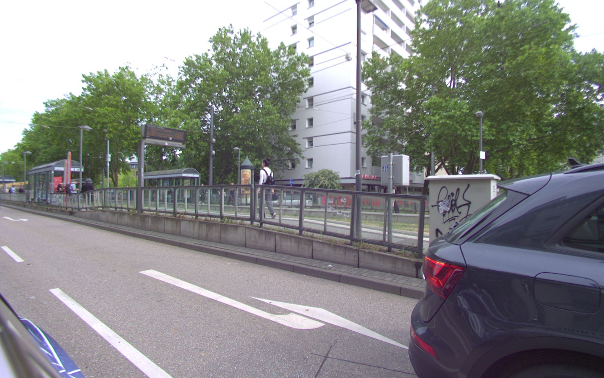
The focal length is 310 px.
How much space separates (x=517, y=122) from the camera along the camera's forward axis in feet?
91.5

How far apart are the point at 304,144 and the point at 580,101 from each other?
29.0 m

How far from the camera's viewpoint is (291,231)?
6.50m

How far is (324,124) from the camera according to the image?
138 ft

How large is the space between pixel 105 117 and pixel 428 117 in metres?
39.8

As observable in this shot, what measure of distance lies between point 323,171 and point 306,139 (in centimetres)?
1071

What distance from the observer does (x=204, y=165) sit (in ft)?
152

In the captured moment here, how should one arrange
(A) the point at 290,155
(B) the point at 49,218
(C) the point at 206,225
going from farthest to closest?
1. (A) the point at 290,155
2. (B) the point at 49,218
3. (C) the point at 206,225

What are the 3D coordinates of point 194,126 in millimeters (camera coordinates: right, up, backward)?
(-11550, 6773, -35391)

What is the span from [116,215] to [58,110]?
167ft

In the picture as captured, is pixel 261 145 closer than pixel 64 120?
Yes

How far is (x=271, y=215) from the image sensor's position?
28.1 ft

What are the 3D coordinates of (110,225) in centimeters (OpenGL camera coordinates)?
(-761, -147, -1281)

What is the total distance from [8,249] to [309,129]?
37.7m

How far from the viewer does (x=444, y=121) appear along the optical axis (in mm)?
24101

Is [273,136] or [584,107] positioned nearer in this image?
[584,107]

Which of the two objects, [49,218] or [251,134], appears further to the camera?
[251,134]

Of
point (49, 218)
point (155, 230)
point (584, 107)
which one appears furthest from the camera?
point (584, 107)

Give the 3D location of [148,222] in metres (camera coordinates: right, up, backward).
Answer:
(-5.07, -1.12, -10.64)

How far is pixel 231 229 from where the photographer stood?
24.8 feet

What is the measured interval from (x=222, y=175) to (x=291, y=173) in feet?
60.8

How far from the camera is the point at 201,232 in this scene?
332 inches

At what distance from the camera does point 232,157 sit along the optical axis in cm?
4539
